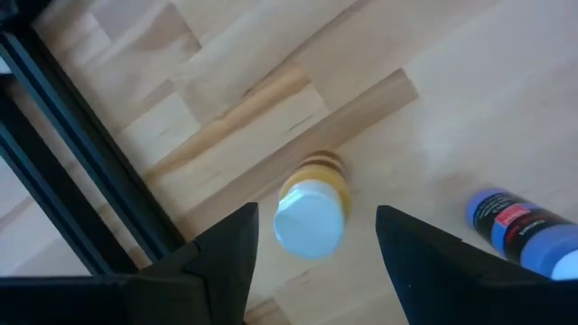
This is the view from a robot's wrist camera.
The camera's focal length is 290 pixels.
the blue-labelled bottle near <523, 236> axial distance ahead of gripper	23 mm
the blue-labelled bottle near <523, 236> left/right of gripper	Right
the blue-labelled bottle near <523, 236> vertical alignment error from the tool axis, hand camera	25 mm down
fingertip-to-small yellow white-capped paint bottle near <310, 212> lateral offset	3 mm to the left
